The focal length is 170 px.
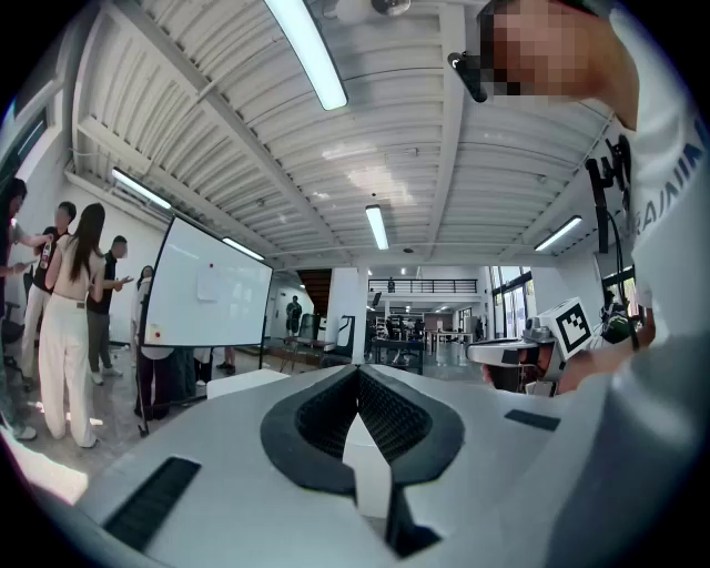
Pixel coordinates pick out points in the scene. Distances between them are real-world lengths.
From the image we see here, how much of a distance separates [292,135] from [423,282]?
222.88 inches

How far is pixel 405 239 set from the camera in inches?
133.24

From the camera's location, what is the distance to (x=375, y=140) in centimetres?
142.6

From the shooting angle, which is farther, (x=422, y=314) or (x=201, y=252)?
(x=422, y=314)

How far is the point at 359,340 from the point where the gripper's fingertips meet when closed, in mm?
3979

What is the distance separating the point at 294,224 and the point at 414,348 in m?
3.463

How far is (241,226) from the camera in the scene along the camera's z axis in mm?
3072

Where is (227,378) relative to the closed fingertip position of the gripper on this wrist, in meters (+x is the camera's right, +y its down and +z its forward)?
(-1.105, 0.775, 1.021)

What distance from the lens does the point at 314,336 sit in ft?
17.336

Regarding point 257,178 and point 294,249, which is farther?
point 294,249

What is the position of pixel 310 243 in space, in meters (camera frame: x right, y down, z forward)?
(-1.094, -0.964, 3.945)

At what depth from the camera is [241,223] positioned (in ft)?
9.945

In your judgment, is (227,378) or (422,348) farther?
(422,348)

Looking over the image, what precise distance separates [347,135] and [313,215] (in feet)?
4.786

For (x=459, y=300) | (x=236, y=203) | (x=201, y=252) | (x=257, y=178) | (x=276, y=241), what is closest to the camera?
(x=201, y=252)

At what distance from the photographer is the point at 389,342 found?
332.2 cm

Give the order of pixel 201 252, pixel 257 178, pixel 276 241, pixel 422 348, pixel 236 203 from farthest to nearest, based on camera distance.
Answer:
1. pixel 276 241
2. pixel 422 348
3. pixel 236 203
4. pixel 257 178
5. pixel 201 252

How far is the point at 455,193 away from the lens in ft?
6.493

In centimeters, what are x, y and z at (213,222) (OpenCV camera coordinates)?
(-308.4, -132.6, 291.0)

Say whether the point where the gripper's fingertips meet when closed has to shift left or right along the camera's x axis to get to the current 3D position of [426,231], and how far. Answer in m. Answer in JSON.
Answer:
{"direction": "right", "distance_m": 1.365}

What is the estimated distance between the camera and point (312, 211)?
260.5 centimetres

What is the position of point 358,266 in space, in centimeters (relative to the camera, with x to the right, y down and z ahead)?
(9.7, -42.8, 436.0)

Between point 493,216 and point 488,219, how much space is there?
9.1 centimetres

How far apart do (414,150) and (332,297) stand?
12.563ft

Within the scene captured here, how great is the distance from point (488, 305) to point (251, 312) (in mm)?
6442

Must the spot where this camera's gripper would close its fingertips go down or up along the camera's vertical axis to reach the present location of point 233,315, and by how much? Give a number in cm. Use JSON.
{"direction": "down", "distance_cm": 25.4}

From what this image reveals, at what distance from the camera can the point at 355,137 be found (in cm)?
140.2
